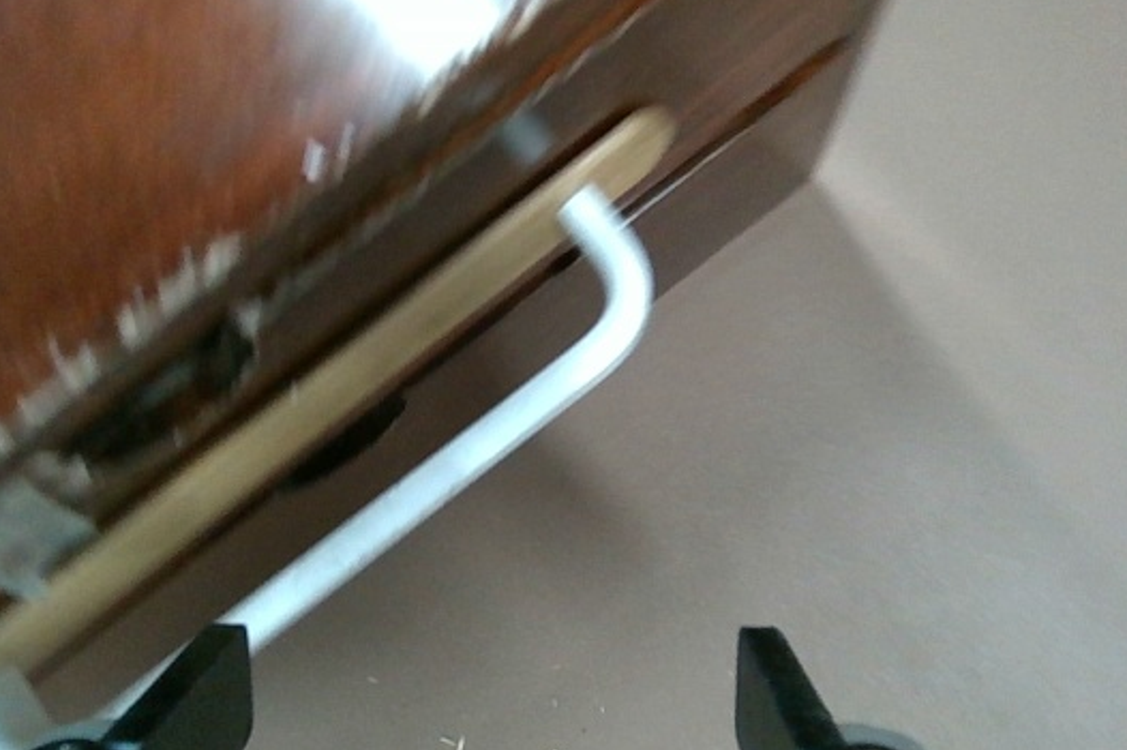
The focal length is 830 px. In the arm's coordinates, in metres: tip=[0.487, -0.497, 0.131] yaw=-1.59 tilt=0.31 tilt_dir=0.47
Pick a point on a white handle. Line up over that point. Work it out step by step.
White handle: pixel (401, 508)
Where the gripper would land: (577, 597)
Error right in the image ≈ -0.016 m
Error up in the image ≈ 0.032 m
Image right, in the arm's axes = (cos(yaw), sin(yaw)) = (cos(-1.59), sin(-1.59)) = (-0.019, -1.000)
Image up, in the arm's axes = (-sin(yaw), cos(yaw)) = (1.000, -0.019)
Move = error right × image right + error up × image up = -0.016 × (-0.019, -1.000) + 0.032 × (1.000, -0.019) = (0.032, 0.015) m
Target = tip + move = (0.487, -0.497) + (0.032, 0.015) = (0.519, -0.482) m
Distance to move = √(0.032² + 0.015²) = 0.035 m
Lined up to begin with (within 0.02 m)? 0.035 ≥ 0.02, so no
